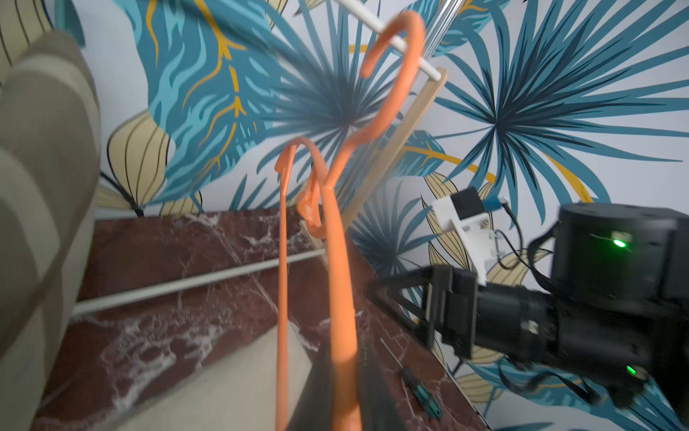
Who's farther from the camera here, point (324, 399) or point (118, 344)?
Point (118, 344)
Who's farther from the camera here, point (252, 416) or point (498, 325)?
Point (252, 416)
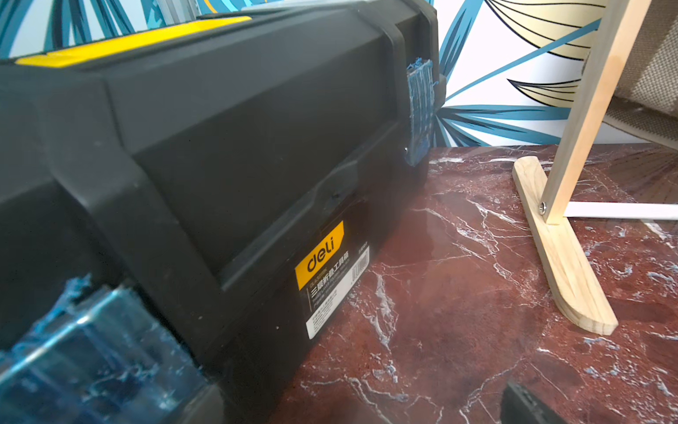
Who's farther from the camera here, point (265, 350) or point (158, 374)?
Point (265, 350)
Who's farther from the camera here, point (166, 360) or point (518, 200)?
Point (518, 200)
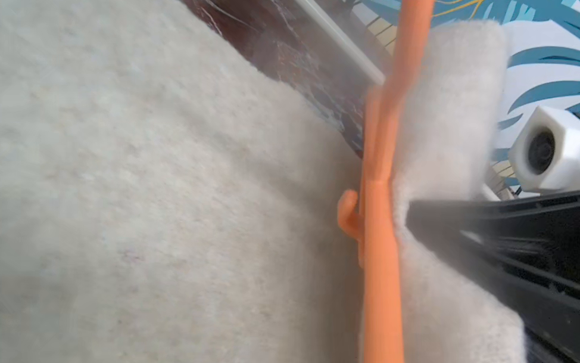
Who's farther from the camera here, point (393, 219) or point (237, 170)?
Point (237, 170)
Who's farther from the camera here, point (283, 68) or point (324, 62)?
Point (324, 62)
